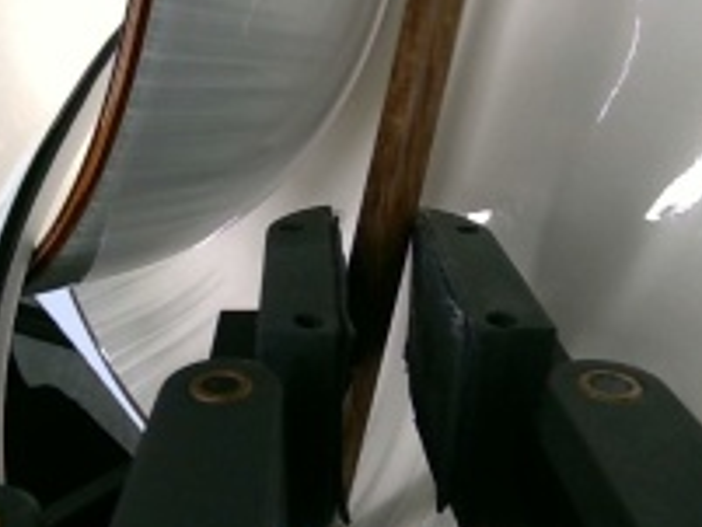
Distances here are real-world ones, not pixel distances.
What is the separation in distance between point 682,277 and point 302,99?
55 millimetres

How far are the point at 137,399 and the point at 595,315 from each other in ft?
0.302

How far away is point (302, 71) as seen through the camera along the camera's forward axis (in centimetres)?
8.8

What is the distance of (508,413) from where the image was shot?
0.256ft

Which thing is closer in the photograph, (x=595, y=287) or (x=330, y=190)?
(x=595, y=287)

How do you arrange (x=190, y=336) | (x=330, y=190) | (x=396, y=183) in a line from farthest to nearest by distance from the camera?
(x=190, y=336) > (x=330, y=190) > (x=396, y=183)

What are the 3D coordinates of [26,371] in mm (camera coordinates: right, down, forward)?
(-551, 183, 1258)

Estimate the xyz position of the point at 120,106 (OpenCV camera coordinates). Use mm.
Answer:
(-22, -15, 71)

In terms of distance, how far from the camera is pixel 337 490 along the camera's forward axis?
84 millimetres

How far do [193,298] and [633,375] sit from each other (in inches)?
4.38

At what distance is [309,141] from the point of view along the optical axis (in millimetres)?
96

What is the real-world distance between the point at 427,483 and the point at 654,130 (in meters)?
0.064

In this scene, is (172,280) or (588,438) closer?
(588,438)

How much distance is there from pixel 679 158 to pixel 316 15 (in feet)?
0.172

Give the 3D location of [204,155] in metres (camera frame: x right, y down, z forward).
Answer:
(-0.017, -0.012, 0.085)

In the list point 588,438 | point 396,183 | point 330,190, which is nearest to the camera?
point 588,438

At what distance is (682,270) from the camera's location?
10.2cm

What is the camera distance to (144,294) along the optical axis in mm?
166

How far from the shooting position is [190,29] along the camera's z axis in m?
0.071

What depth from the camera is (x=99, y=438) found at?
1.153 meters

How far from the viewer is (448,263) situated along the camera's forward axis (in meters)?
0.088

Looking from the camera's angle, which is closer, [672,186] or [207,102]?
[207,102]
